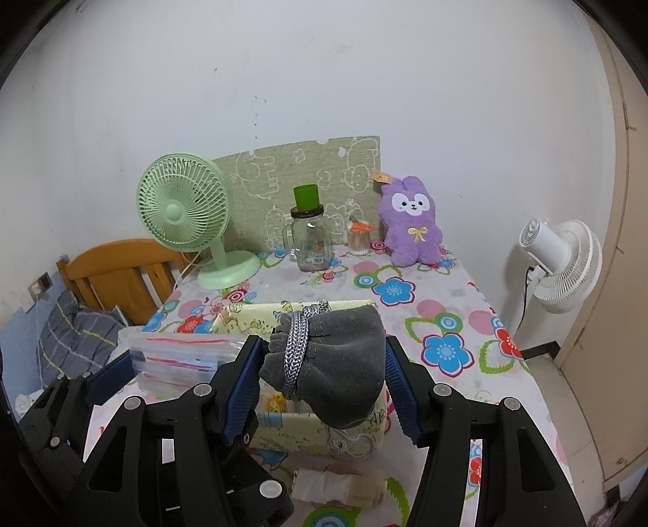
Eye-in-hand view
**The bags @ (x=182, y=358) or the flowered tablecloth @ (x=445, y=324), which one's closer?**
bags

**What is the distance between the camera and the grey drawstring pouch @ (x=344, y=360)? Give it in meters.**
0.095

**How much more depth does pixel (x=283, y=83) have than the paper-wrapped roll @ (x=340, y=484)? Give it in meters.**
0.286

**Compute the depth of pixel (x=311, y=460) in camera coordinates. Give it in meters.**
0.217

**What is the distance between the camera and pixel (x=256, y=123)? Give it in meters.**
0.522

**Need depth of pixel (x=180, y=155) from the camera. Give it in meters.**
0.365

**Given pixel (x=407, y=360) and pixel (x=270, y=398), return the one farther from the camera.**
pixel (x=270, y=398)

**Estimate the distance from the camera to pixel (x=517, y=379). Give it in meters.**
0.244

